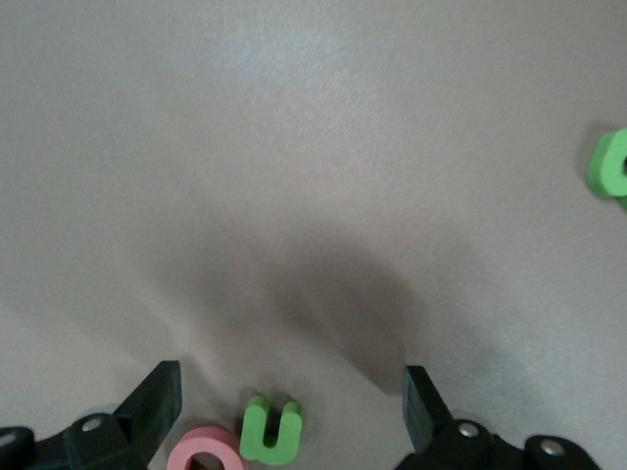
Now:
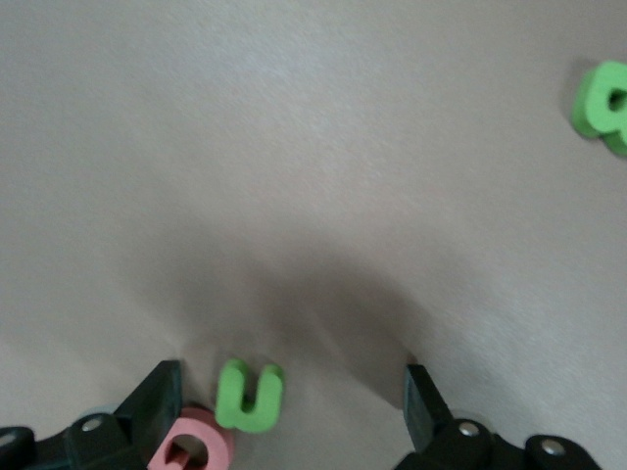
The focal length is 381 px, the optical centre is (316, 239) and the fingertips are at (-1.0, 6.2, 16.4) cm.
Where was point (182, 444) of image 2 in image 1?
[202, 460]
